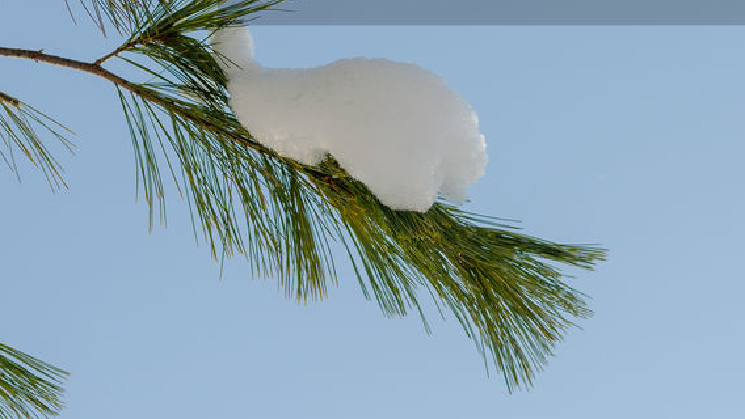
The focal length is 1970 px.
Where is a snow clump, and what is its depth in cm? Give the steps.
Position in the image: (361, 119)
Edge pixels: (213, 49), (485, 166)
Apparent size = √((485 − 213)² + (166 − 49)²) = 296 px
True size ≈ 15.5 cm
Depth = focal length × true size / apparent size = 1970 × 15.5 / 296 = 103.2 cm
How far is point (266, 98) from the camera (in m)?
1.048
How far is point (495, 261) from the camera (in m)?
1.067
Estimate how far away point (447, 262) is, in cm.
106.4
